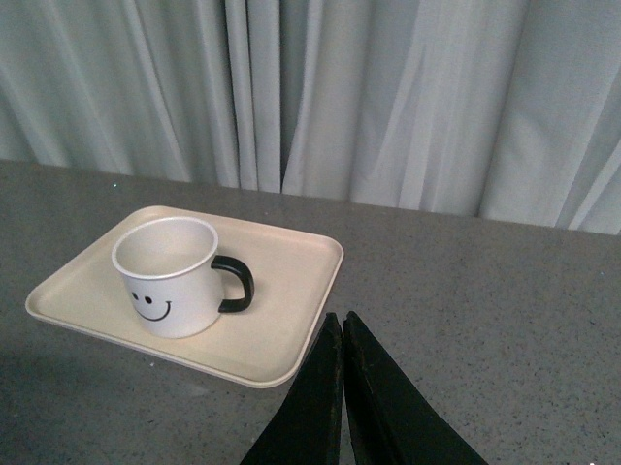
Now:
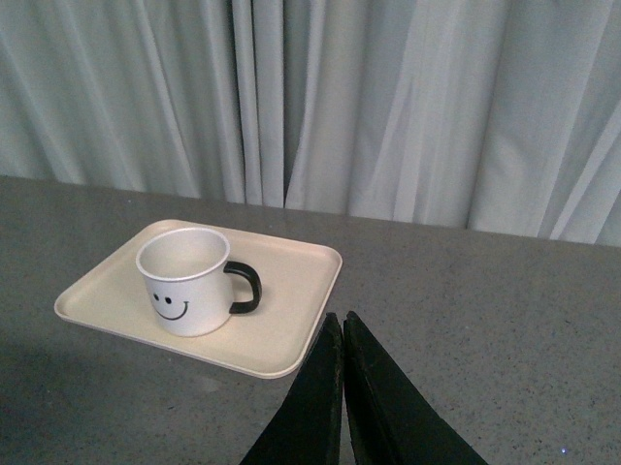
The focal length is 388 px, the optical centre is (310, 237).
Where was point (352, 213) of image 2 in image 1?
[355, 199]
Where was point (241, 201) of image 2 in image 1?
[234, 185]
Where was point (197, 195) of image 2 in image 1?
[187, 178]
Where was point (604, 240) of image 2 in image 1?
out of view
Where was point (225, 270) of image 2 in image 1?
[213, 266]
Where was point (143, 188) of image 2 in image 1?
[129, 171]
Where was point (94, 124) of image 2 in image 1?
[75, 101]
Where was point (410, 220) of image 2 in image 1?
[417, 207]
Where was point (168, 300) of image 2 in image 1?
[148, 300]
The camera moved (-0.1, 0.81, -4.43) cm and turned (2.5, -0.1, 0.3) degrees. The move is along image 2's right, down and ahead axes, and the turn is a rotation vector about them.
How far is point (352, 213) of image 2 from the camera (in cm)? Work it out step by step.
Same point in image 1: (355, 199)
Lens distortion: small
Without the rotation = (355, 199) rotated by (-2.5, 0.1, -0.3) degrees = (355, 216)
Shift in x = 355 - 352 = 3 px, too small to triangulate
Depth ~ 63.6 cm
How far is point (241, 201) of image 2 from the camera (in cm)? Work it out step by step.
Same point in image 1: (234, 185)
Lens distortion: small
Without the rotation = (234, 185) rotated by (-2.5, 0.1, -0.3) degrees = (235, 203)
Shift in x = 235 - 241 = -6 px, too small to triangulate
Depth ~ 67.8 cm
